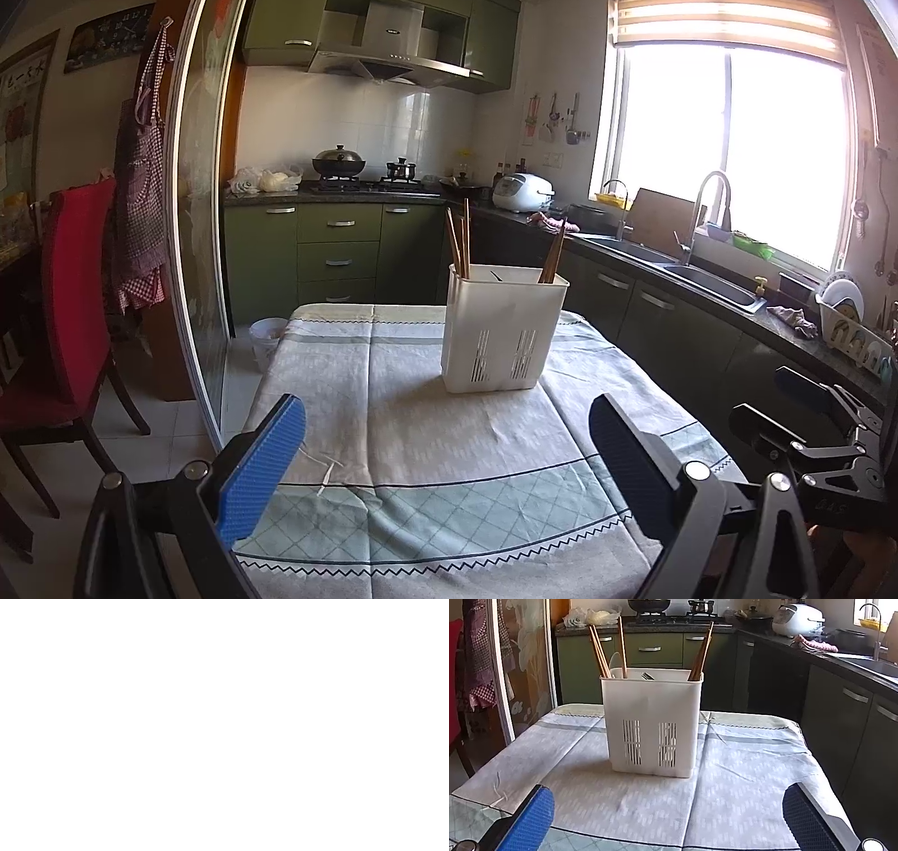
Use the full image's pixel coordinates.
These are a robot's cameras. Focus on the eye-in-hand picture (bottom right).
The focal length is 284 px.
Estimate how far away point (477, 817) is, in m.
0.313
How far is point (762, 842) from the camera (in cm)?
30.4
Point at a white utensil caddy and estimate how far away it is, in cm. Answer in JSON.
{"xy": [652, 725], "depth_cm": 40.4}
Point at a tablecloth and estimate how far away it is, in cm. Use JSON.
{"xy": [649, 812], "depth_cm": 36.1}
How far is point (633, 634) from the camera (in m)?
1.850
